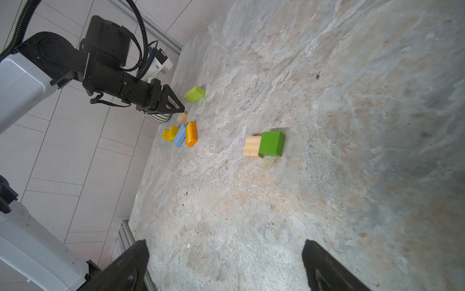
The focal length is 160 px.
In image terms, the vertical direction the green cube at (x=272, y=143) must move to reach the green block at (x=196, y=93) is up.
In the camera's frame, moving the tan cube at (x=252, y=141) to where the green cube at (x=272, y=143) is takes 2 cm right, 0 cm down and 3 cm back.
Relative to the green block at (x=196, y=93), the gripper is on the right.
